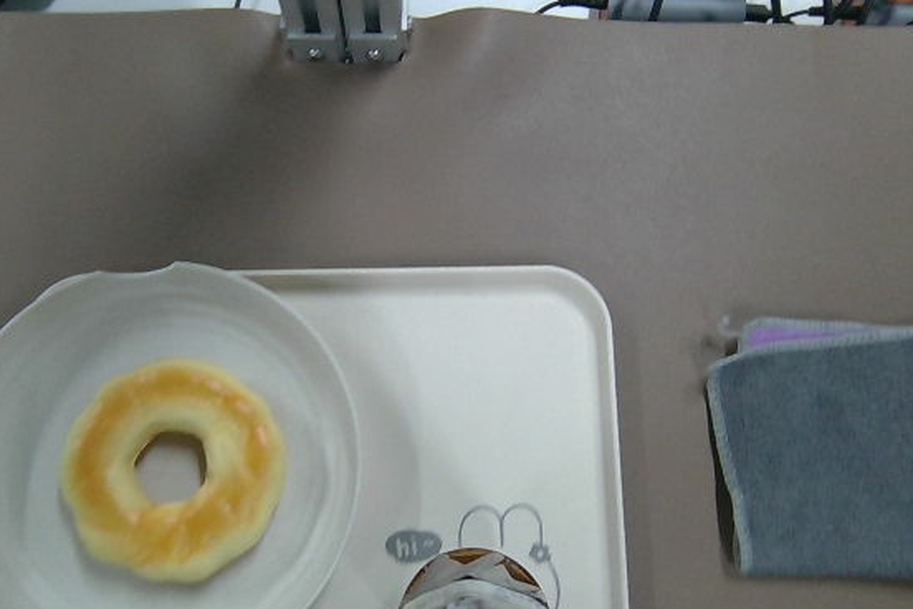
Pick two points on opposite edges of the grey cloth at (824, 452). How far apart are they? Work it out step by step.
Real size: about 12.7 cm
Opposite edges: (824, 325), (824, 576)
Apparent size = 576 - 325 = 251 px
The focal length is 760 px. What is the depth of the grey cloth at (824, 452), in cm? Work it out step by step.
Depth = focal length * real size / apparent size = 760 * 12.7 / 251 = 38.5 cm
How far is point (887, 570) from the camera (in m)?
0.377
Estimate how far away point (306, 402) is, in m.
0.396
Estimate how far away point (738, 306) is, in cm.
41.0
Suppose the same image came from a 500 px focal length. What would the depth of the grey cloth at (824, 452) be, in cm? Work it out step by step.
Depth = focal length * real size / apparent size = 500 * 12.7 / 251 = 25.3 cm
